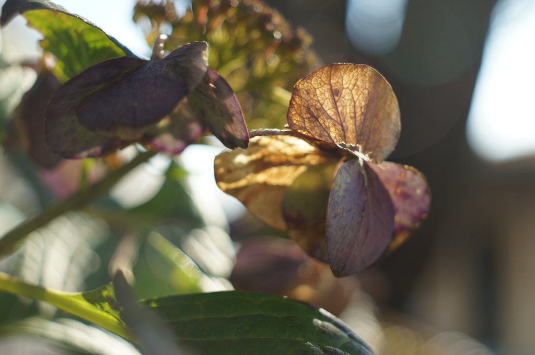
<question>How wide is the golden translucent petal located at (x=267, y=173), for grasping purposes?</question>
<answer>1.6 cm</answer>
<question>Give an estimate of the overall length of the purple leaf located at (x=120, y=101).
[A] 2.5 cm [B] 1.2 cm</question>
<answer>A</answer>
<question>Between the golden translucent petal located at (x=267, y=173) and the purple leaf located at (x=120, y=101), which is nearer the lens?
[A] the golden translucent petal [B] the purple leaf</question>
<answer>B</answer>
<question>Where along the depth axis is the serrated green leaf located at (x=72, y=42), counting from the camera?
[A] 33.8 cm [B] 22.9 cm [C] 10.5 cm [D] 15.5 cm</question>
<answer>C</answer>
